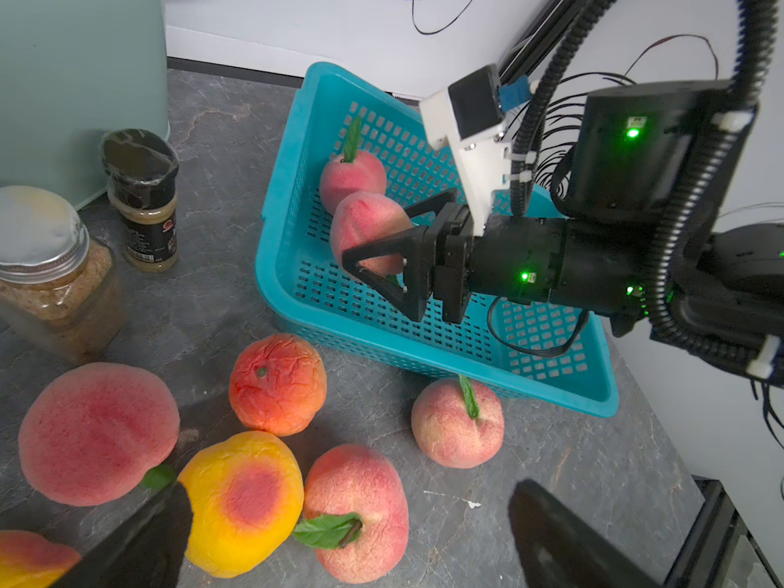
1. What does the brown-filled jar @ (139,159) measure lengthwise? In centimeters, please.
10.6 cm.
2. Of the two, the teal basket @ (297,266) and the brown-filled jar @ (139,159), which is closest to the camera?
The brown-filled jar.
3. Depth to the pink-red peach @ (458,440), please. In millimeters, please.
274 mm.
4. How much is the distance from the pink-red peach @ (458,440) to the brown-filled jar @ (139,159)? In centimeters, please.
29.1 cm.
